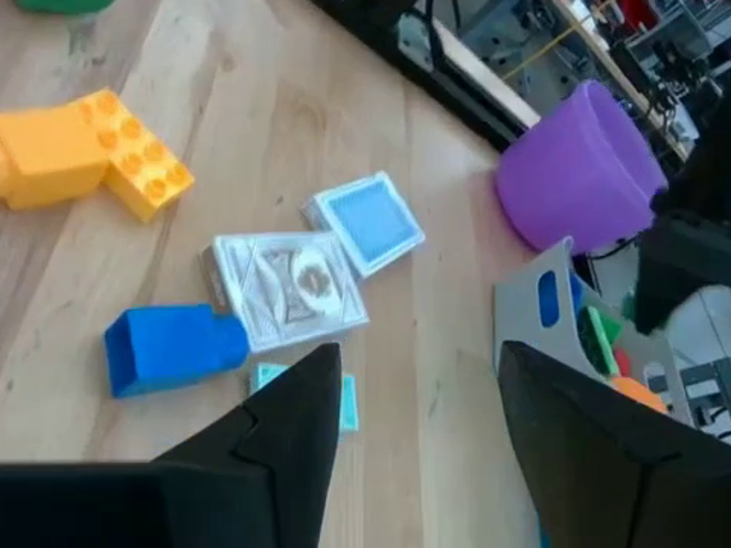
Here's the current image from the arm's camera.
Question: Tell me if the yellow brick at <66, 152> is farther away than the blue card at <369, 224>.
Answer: nope

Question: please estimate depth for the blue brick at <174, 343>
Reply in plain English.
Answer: The distance between the lens and the blue brick at <174, 343> is 212mm.

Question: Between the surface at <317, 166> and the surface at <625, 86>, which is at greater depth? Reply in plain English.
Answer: Between the surface at <317, 166> and the surface at <625, 86>, the object deeper in the scene is the surface at <625, 86>.

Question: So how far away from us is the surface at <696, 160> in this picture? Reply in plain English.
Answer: From the viewpoint of this photo, the surface at <696, 160> is 295mm away.

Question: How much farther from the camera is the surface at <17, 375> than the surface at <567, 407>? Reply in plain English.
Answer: Subtracting the depth of the surface at <567, 407> from that of the surface at <17, 375> gives 122mm.

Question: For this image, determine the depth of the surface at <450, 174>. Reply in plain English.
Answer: Measured from the camera, the surface at <450, 174> is 511mm away.

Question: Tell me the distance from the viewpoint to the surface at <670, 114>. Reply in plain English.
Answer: Looking through the camera, the surface at <670, 114> is about 2436mm away.

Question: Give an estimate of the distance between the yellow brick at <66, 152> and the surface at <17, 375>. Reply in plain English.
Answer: distance from the yellow brick at <66, 152> to the surface at <17, 375> is roughly 95mm

